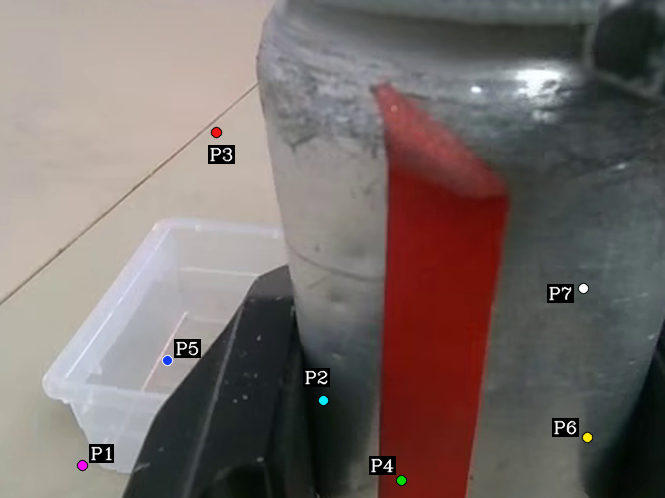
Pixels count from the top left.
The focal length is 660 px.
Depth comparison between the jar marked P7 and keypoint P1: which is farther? keypoint P1
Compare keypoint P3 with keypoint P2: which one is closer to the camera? keypoint P2
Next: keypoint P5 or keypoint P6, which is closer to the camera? keypoint P6
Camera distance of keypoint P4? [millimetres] roughly 68 millimetres
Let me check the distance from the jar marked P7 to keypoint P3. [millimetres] roughly 424 millimetres
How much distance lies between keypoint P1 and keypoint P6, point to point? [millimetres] roughly 205 millimetres
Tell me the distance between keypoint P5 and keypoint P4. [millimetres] roughly 211 millimetres
